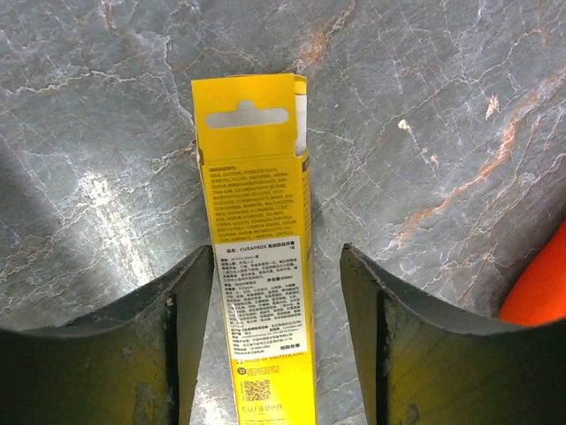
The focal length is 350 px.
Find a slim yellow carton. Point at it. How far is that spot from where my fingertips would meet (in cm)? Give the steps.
Where the fingertips would meet: at (276, 255), depth ~ 14.9 cm
Slim yellow carton: at (250, 119), depth ~ 12.3 cm
Forward = object depth - fingertip depth = 12.3 - 14.9 = -2.6 cm
Right of the fingertips ~ -0.9 cm
Down from the fingertips ~ -5.1 cm
Distance = sqrt(forward**2 + right**2 + down**2) = sqrt((-2.6)**2 + (-0.9)**2 + (-5.1)**2) = 5.8 cm
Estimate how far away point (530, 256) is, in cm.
20.3
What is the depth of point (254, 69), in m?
0.148
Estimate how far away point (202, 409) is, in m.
0.194
